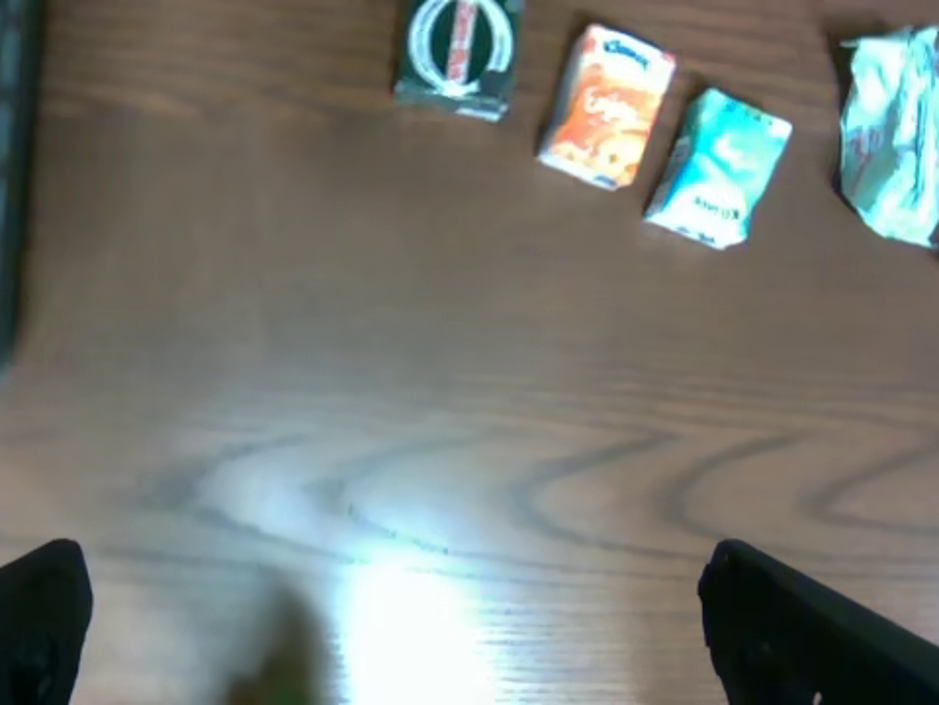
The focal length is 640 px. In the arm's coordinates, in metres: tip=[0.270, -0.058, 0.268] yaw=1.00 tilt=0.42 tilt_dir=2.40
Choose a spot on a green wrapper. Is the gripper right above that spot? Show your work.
Green wrapper: pixel (893, 134)
Spot straight below the gripper: (351, 391)
Gap right in the picture ≈ 0.299 m
Gap up in the picture ≈ 0.149 m
Picture right, in the arm's axes = (cos(yaw), sin(yaw)) = (cos(1.00), sin(1.00)) = (0.540, 0.841)
Picture up, in the arm's axes = (-sin(yaw), cos(yaw)) = (-0.841, 0.540)
Move = gap right × picture right + gap up × picture up = 0.299 × (0.540, 0.841) + 0.149 × (-0.841, 0.540) = (0.036, 0.332) m
Target = tip + move = (0.270, -0.058) + (0.036, 0.332) = (0.306, 0.274) m
Distance to move = √(0.036² + 0.332²) = 0.334 m
Lined up (within 0.02 m)? 0.334 ≥ 0.02, so no
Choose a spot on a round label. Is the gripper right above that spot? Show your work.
Round label: pixel (458, 46)
Spot straight below the gripper: (351, 391)
Gap right in the picture ≈ 0.055 m
Gap up in the picture ≈ 0.189 m
Picture right, in the arm's axes = (cos(yaw), sin(yaw)) = (cos(1.00), sin(1.00)) = (0.540, 0.841)
Picture up, in the arm's axes = (-sin(yaw), cos(yaw)) = (-0.841, 0.540)
Move = gap right × picture right + gap up × picture up = 0.055 × (0.540, 0.841) + 0.189 × (-0.841, 0.540) = (-0.129, 0.148) m
Target = tip + move = (0.270, -0.058) + (-0.129, 0.148) = (0.141, 0.090) m
Distance to move = √((-0.129)² + 0.148²) = 0.196 m
Lined up (within 0.02 m)? 0.196 ≥ 0.02, so no
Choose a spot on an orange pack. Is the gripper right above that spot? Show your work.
Orange pack: pixel (609, 104)
Spot straight below the gripper: (351, 391)
Gap right in the picture ≈ 0.138 m
Gap up in the picture ≈ 0.160 m
Picture right, in the arm's axes = (cos(yaw), sin(yaw)) = (cos(1.00), sin(1.00)) = (0.540, 0.841)
Picture up, in the arm's axes = (-sin(yaw), cos(yaw)) = (-0.841, 0.540)
Move = gap right × picture right + gap up × picture up = 0.138 × (0.540, 0.841) + 0.160 × (-0.841, 0.540) = (-0.060, 0.202) m
Target = tip + move = (0.270, -0.058) + (-0.060, 0.202) = (0.210, 0.144) m
Distance to move = √((-0.060)² + 0.202²) = 0.211 m
Lined up (within 0.02 m)? 0.211 ≥ 0.02, so no
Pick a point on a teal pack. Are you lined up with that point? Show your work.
Teal pack: pixel (720, 165)
Spot straight below the gripper: (351, 391)
Gap right in the picture ≈ 0.199 m
Gap up in the picture ≈ 0.128 m
Picture right, in the arm's axes = (cos(yaw), sin(yaw)) = (cos(1.00), sin(1.00)) = (0.540, 0.841)
Picture up, in the arm's axes = (-sin(yaw), cos(yaw)) = (-0.841, 0.540)
Move = gap right × picture right + gap up × picture up = 0.199 × (0.540, 0.841) + 0.128 × (-0.841, 0.540) = (0.000, 0.236) m
Target = tip + move = (0.270, -0.058) + (0.000, 0.236) = (0.270, 0.178) m
Distance to move = √(0.000² + 0.236²) = 0.236 m
Lined up (within 0.02 m)? 0.236 ≥ 0.02, so no
